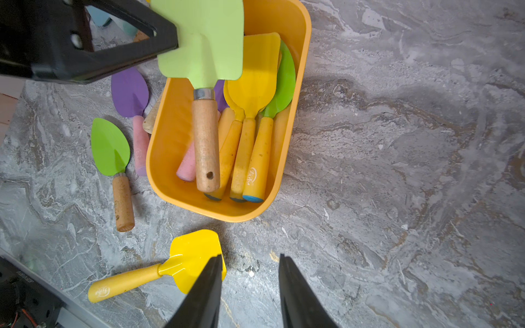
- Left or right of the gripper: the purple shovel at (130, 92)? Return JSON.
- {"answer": "left"}
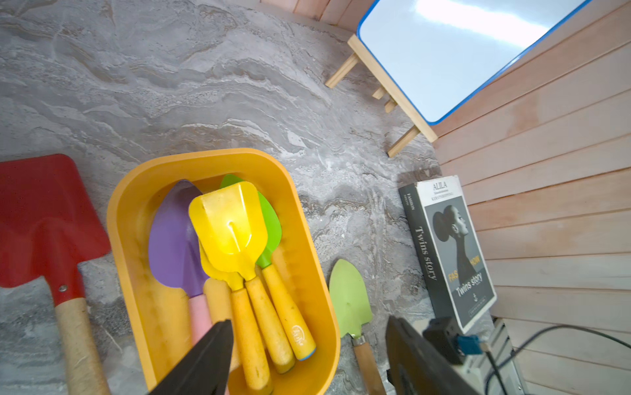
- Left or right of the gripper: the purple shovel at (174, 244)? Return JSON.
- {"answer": "left"}
